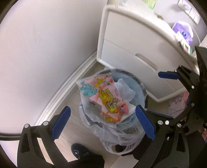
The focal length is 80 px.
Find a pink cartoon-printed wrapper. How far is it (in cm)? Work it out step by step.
Location: (103, 95)
Endpoints: (92, 77), (117, 122)
Span in pixels = sqrt((117 - 92)^2 + (122 - 77)^2) = 51 px
Real span ≈ 17.4 cm
Distance from the camera = focal length * real span / span in pixels = 80 * 17.4 / 51 = 27.3 cm
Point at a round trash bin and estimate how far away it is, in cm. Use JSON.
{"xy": [141, 85], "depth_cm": 30.1}
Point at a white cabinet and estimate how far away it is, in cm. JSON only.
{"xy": [136, 42], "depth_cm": 20.3}
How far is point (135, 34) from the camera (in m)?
0.183
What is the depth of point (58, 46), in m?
0.258
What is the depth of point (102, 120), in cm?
22.4
